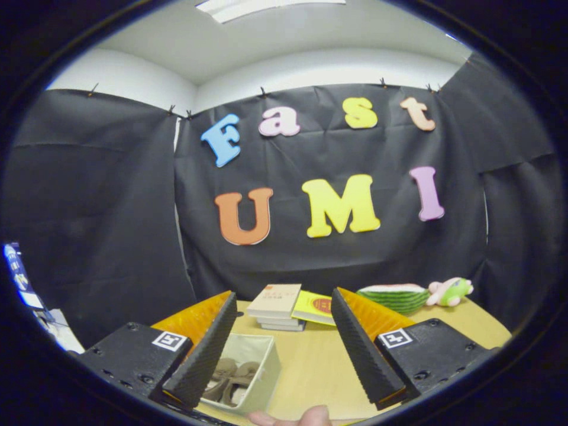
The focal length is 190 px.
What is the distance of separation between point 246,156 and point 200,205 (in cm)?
42.2

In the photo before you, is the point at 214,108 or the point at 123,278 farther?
the point at 214,108

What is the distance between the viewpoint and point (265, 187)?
1.020 metres

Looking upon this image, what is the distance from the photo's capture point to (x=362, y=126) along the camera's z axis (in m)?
0.916

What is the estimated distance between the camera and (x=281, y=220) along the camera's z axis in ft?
3.237

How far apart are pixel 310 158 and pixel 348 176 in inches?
8.76

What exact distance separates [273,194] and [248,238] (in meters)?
0.292

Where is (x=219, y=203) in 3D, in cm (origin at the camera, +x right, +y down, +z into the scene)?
(-37.0, -6.6, 106.8)

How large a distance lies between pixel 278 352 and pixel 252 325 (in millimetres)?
235

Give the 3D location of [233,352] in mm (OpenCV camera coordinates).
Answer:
(-128, 401, 354)

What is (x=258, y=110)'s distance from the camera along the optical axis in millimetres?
1076

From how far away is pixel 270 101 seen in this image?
41.93 inches

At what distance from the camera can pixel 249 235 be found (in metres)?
1.013

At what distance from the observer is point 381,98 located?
0.890m

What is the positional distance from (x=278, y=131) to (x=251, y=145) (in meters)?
0.181

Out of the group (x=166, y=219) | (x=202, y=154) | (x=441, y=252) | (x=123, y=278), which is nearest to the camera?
(x=123, y=278)

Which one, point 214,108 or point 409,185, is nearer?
point 409,185

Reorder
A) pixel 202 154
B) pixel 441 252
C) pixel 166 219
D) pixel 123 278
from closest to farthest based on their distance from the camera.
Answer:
pixel 123 278
pixel 441 252
pixel 166 219
pixel 202 154

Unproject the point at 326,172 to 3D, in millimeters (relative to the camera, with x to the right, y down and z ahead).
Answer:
(218, -238, 955)

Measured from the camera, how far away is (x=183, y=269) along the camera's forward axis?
3.336 feet

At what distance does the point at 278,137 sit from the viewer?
1024 millimetres

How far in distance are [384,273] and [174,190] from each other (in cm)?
135.1

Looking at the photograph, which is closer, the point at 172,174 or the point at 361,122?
the point at 361,122
